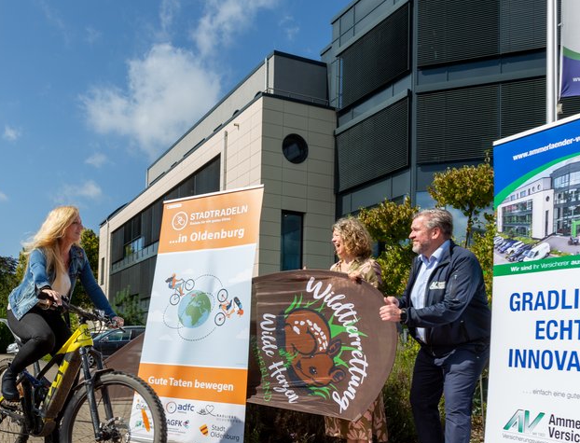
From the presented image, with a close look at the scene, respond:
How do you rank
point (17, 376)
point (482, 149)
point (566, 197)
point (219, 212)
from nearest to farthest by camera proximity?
point (566, 197)
point (17, 376)
point (219, 212)
point (482, 149)

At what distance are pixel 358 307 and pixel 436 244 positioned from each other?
802 millimetres

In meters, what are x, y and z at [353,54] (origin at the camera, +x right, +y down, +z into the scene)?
(2.92, -7.63, 29.27)

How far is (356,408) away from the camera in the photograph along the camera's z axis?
4.70m

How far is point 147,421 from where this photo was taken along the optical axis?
3821 millimetres

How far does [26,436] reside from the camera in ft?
15.4

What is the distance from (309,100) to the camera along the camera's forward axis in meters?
32.2

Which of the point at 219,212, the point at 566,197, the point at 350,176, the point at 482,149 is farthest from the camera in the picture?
the point at 350,176

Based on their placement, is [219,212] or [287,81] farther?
[287,81]

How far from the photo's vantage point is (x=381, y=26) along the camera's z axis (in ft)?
89.4

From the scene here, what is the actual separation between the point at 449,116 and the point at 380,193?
14.5 feet

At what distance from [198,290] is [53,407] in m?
1.77

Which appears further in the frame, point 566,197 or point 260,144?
point 260,144

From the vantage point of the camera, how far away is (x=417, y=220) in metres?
4.54

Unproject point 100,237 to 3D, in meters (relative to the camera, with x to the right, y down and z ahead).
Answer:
(-19.24, 1.61, 64.12)

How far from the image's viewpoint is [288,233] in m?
30.4

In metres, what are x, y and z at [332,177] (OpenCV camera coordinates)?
(2.07, -2.13, 31.04)

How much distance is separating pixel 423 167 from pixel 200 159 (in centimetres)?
1695

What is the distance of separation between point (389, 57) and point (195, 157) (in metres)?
15.9

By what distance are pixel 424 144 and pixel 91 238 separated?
46.7m

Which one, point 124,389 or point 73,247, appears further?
point 73,247

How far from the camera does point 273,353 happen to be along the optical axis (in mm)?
5312

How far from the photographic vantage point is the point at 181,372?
18.4ft
